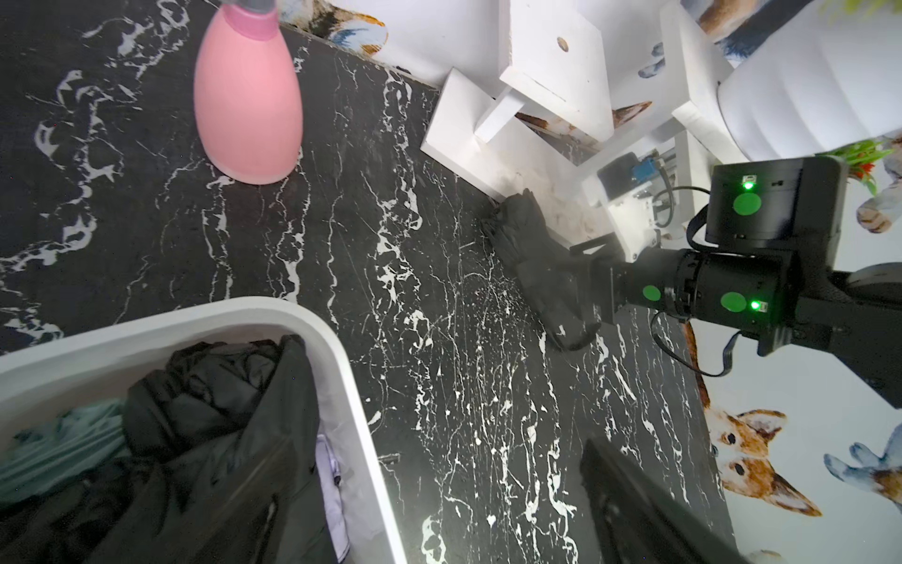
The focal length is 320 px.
How far do the arm's fingertips sit from the pink bottle at (248,107) in m? From the end effector fingertips to the pink bottle at (248,107) it is 0.254 m.
